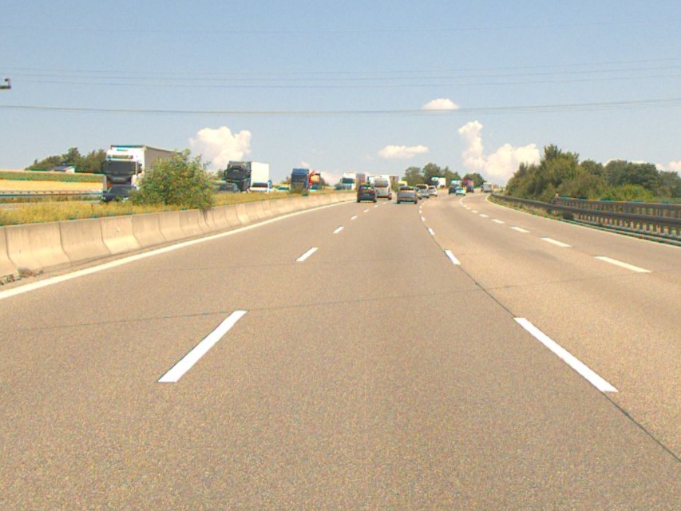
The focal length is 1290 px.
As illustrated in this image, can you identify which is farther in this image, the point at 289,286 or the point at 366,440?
the point at 289,286

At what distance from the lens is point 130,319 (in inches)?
615

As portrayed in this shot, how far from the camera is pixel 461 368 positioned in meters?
11.4

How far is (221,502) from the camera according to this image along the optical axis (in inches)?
256

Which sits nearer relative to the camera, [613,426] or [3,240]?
[613,426]

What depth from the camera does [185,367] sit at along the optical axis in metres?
11.2

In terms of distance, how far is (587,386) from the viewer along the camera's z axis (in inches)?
410

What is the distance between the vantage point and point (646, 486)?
6769 millimetres

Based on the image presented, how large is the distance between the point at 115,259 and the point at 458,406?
1912 cm

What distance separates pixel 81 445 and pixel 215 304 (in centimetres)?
964

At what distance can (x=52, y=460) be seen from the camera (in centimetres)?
743

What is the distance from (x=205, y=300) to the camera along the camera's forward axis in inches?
712

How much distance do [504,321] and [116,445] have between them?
838 cm

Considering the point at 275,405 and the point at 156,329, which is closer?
the point at 275,405

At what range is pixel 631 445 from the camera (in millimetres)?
7925

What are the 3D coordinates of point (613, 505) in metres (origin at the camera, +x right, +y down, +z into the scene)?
(1.37, 1.19, 6.49)

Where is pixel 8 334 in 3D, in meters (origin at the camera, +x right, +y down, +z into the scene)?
(-3.43, 0.78, 13.54)

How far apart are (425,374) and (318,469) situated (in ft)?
12.7

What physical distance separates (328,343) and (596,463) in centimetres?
588

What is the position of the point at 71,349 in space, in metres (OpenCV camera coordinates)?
(-2.55, 0.84, 12.40)

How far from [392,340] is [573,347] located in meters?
1.90

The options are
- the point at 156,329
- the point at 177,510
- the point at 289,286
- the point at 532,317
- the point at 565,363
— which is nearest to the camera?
the point at 177,510

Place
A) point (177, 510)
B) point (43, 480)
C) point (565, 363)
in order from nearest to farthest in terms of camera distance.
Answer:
point (177, 510), point (43, 480), point (565, 363)
